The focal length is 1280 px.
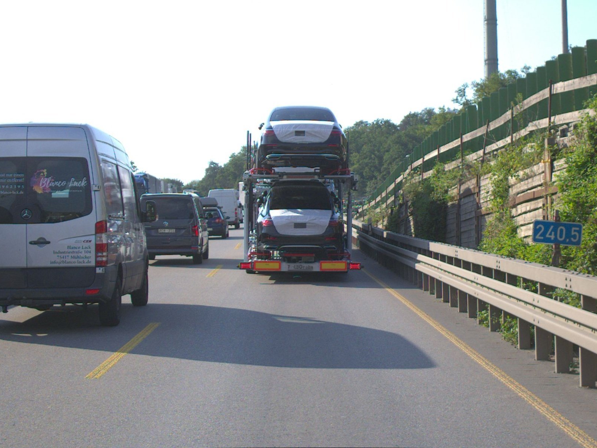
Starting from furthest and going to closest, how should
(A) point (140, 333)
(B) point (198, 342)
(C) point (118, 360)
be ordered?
1. (A) point (140, 333)
2. (B) point (198, 342)
3. (C) point (118, 360)

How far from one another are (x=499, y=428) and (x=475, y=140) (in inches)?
765

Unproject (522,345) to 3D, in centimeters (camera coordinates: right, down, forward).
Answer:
(249, 134, 1421)

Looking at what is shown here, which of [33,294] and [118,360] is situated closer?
[118,360]

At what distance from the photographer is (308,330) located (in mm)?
16116

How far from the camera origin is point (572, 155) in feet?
58.6

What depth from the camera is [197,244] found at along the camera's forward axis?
34.6 metres

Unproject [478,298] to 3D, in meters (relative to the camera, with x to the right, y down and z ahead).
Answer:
(2.59, 1.06, 18.38)

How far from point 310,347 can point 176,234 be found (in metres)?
20.8

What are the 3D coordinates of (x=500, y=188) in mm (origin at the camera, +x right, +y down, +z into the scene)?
(3420, -593, 21663)

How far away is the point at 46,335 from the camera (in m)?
15.5

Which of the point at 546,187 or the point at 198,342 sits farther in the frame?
the point at 546,187

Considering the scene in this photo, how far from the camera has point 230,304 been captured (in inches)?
803

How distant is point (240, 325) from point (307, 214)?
30.6 feet

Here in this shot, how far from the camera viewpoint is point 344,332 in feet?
52.0

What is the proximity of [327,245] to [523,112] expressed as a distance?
5.70 metres

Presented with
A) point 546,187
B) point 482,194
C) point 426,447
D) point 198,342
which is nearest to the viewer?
point 426,447

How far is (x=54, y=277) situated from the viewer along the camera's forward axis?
15.1 m

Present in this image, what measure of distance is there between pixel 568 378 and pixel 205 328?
5989 millimetres

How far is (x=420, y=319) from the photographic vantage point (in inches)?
688

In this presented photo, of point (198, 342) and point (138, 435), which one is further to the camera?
point (198, 342)

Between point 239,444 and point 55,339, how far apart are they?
718cm

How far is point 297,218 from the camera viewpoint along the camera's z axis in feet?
85.3
